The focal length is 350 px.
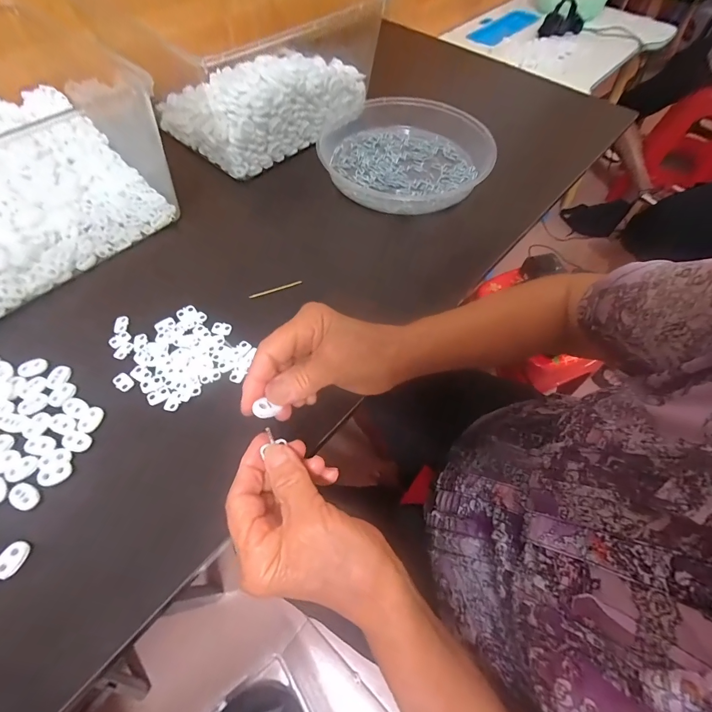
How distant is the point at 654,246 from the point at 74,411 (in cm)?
126.2

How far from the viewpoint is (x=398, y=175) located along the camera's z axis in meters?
0.492

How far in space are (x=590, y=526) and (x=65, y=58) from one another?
76.9 cm

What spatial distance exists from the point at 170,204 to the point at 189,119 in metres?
0.150

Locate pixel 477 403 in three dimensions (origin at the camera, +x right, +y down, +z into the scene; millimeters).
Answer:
(204, 80, 596)

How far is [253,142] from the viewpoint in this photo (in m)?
0.448

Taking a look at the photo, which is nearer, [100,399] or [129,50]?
[100,399]

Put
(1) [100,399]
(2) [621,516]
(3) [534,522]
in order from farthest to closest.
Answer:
(1) [100,399], (3) [534,522], (2) [621,516]

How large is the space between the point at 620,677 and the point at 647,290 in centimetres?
23.1

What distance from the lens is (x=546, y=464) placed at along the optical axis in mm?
279

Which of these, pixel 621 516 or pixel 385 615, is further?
pixel 621 516

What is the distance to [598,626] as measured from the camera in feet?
0.671

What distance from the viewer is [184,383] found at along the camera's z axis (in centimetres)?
32.3

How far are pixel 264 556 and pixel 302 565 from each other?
0.070 ft

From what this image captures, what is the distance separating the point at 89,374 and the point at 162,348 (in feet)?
0.213

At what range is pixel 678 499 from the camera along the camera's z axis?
17.9 cm

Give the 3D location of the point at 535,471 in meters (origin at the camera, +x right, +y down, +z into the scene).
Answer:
(0.146, 0.094, 0.288)

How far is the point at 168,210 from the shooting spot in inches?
17.03

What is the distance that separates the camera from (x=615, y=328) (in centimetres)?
26.5

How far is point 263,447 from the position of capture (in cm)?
23.4

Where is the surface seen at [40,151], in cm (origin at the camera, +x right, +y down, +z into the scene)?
(-38.2, -24.8, 43.0)

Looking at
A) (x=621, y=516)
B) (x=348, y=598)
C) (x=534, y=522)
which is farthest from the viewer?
(x=534, y=522)

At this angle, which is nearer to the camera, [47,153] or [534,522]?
[534,522]
